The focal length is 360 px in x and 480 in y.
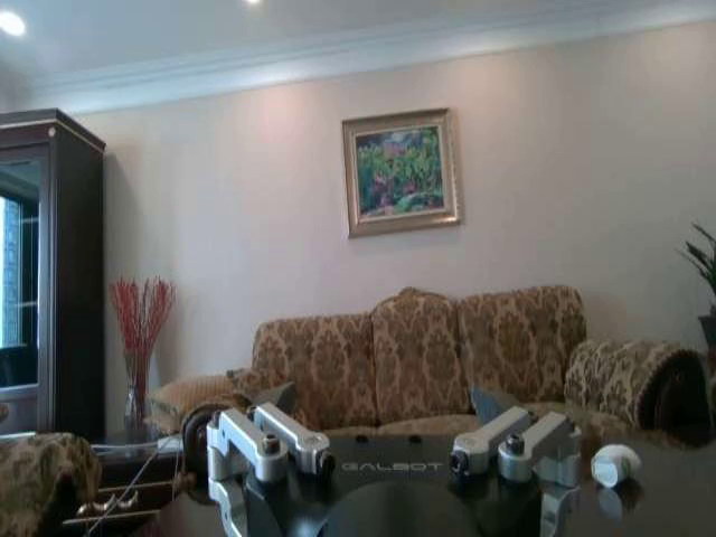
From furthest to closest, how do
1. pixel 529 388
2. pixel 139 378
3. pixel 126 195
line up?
1. pixel 126 195
2. pixel 139 378
3. pixel 529 388

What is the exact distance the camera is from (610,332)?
8.095 feet

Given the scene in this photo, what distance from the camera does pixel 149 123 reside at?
9.245 feet

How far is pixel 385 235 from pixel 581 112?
1.595 meters

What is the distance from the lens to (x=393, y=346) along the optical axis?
223.7 centimetres

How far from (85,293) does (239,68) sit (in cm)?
164.9

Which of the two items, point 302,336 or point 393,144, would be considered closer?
point 302,336

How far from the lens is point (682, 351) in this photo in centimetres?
154.3

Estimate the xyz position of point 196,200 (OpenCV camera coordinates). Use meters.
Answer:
(-1.239, -0.417, 2.729)

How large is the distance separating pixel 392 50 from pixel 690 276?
2.435 meters

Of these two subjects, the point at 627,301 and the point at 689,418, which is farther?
the point at 627,301

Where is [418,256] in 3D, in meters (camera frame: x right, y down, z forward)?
(0.416, -0.096, 2.614)

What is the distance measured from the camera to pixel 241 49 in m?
2.785

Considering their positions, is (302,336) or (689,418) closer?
(689,418)

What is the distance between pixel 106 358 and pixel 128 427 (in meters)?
0.535

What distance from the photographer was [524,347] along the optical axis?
214.6 cm

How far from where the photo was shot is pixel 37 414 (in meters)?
2.184

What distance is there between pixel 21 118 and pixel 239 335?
5.668 ft

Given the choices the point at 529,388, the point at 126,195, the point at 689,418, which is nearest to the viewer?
the point at 689,418

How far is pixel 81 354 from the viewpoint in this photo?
7.904 ft

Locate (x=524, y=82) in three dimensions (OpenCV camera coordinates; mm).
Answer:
(1221, -1079, 2703)

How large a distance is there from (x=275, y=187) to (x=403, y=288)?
1.097 metres

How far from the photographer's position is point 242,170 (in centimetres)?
273.8
